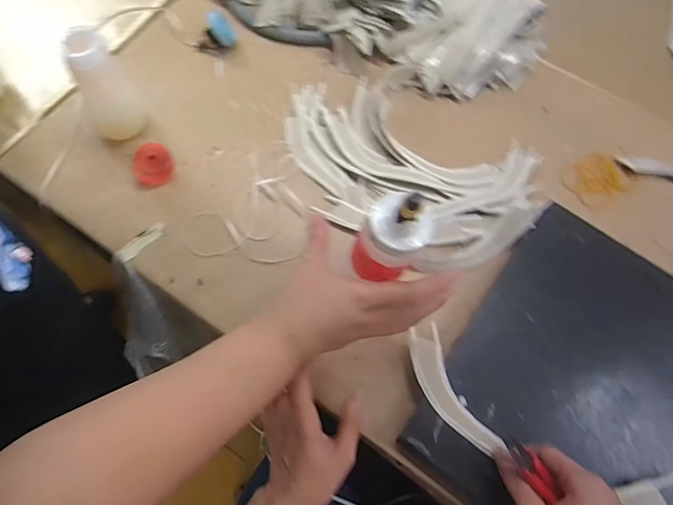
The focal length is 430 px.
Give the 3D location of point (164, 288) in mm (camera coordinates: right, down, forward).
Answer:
(-184, 38, 440)

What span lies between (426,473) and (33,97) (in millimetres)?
614

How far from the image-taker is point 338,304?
0.326 meters

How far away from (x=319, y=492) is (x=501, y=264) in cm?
29.2

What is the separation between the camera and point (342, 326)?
32.8 cm

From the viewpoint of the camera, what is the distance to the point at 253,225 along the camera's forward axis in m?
0.474

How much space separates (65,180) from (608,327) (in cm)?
60.4

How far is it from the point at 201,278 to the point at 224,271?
1.03 inches

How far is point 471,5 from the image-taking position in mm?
564

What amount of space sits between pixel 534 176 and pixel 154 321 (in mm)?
469

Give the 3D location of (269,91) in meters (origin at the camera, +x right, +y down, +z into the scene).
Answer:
(-0.086, -0.203, 0.535)

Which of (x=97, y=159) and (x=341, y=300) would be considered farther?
(x=97, y=159)

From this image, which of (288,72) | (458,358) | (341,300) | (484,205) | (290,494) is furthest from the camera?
(288,72)

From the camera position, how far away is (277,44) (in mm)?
567

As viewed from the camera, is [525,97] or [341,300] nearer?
[341,300]

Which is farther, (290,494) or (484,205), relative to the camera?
(484,205)

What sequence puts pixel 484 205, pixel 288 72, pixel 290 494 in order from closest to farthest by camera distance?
pixel 290 494 < pixel 484 205 < pixel 288 72

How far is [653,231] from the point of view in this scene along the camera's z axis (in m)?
0.531

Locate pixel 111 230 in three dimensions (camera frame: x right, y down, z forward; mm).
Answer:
(-249, -24, 450)

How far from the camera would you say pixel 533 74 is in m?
0.585

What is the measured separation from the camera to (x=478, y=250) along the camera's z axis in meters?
0.485

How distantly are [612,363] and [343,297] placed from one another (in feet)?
1.000

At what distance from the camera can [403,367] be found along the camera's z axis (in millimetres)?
444
